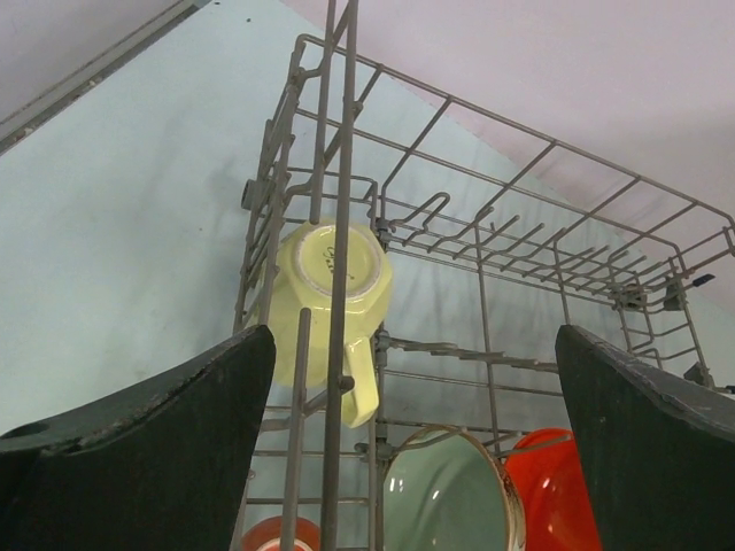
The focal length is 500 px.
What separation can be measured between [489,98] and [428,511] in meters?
0.50

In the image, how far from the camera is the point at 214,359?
114 mm

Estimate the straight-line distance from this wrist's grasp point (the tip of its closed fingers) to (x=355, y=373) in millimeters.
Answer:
146

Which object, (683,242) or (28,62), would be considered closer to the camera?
(28,62)

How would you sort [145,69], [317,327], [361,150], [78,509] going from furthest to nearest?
[361,150] > [145,69] > [317,327] > [78,509]

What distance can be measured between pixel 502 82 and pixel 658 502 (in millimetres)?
603

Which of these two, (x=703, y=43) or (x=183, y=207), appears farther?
(x=703, y=43)

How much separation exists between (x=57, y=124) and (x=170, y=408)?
41.2 centimetres

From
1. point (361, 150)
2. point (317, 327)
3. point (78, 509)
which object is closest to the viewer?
point (78, 509)

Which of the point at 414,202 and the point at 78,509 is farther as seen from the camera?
the point at 414,202

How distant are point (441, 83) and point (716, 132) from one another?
34.1 centimetres

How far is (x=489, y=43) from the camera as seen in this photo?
22.53 inches

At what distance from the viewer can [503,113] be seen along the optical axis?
2.072 ft

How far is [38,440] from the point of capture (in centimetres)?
7.1

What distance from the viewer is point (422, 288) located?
487mm

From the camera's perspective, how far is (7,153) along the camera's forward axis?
0.39 meters

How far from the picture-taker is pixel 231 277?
413 mm

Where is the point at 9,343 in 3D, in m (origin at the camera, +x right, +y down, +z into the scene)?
(-0.224, 0.043, 0.333)

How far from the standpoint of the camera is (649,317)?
0.62 m

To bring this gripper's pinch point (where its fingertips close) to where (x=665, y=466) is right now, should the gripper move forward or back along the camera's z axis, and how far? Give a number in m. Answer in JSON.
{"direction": "back", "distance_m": 0.071}

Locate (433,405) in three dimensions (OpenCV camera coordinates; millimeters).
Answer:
(59, 114, 430)

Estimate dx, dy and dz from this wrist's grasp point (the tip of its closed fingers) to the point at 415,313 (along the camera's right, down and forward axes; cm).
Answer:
(3.3, 1.9, 32.0)

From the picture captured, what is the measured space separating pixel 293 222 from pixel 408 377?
0.17 m

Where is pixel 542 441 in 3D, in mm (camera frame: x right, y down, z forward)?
(133, 126, 363)

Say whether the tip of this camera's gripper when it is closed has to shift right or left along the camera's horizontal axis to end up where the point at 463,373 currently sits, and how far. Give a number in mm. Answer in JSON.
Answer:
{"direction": "right", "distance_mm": 78}

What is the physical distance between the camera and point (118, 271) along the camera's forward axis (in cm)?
38.0

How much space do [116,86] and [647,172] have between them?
612mm
